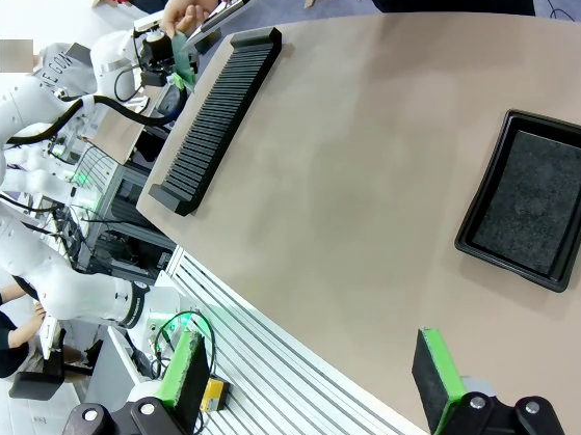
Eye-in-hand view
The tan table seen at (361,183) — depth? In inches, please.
~21.6 inches
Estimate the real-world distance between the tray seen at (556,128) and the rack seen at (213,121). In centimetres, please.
~71.5 centimetres
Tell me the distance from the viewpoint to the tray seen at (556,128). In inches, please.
~13.9 inches
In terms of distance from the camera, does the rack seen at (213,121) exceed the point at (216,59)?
No
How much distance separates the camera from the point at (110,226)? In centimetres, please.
~191.1 centimetres
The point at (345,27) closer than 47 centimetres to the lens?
No
